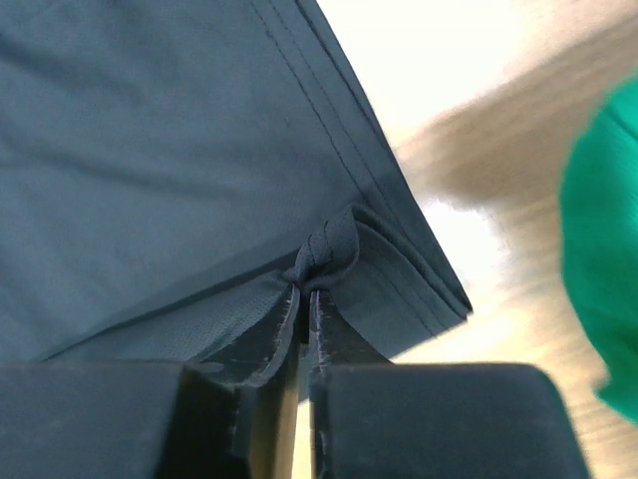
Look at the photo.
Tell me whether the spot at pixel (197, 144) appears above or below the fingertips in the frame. above
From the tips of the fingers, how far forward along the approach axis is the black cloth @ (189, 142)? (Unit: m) approx. 0.059 metres
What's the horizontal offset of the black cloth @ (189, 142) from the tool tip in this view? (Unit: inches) left by 2.0 inches
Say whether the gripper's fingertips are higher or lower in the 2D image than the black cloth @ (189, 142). lower
